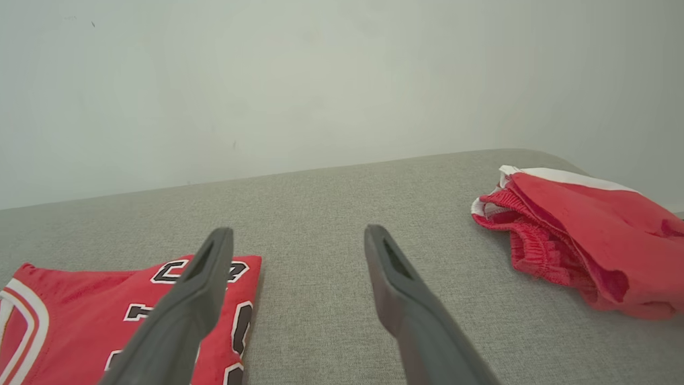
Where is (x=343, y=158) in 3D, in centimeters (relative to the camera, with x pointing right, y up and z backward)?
(0.0, 6.8, -68.1)

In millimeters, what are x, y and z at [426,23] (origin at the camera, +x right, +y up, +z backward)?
(138, 281, -591)

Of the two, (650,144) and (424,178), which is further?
(650,144)

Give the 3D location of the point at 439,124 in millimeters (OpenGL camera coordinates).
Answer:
(184, 129, -668)

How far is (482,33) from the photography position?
605mm

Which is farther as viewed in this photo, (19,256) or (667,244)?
(19,256)

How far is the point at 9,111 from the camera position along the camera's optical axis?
1.929 ft

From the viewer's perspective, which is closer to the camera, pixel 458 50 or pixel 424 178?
pixel 424 178

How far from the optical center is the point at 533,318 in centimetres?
23.0

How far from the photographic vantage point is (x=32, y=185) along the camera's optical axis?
654mm

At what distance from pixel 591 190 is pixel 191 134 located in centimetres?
62.3

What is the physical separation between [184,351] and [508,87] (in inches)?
27.91

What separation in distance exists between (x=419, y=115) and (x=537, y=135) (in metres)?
0.242

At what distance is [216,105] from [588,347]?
2.050 ft

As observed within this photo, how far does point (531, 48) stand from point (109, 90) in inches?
30.05

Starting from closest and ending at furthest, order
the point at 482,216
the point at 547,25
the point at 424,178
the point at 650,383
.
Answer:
1. the point at 650,383
2. the point at 482,216
3. the point at 424,178
4. the point at 547,25

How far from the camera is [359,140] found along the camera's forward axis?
2.192 ft

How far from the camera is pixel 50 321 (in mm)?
216

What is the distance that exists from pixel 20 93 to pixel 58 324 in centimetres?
61.7

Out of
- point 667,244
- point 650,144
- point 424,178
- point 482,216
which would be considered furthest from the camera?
point 650,144

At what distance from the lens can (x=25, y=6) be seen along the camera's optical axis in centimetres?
52.2

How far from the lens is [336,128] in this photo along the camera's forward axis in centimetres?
65.5

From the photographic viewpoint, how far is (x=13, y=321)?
0.705 ft
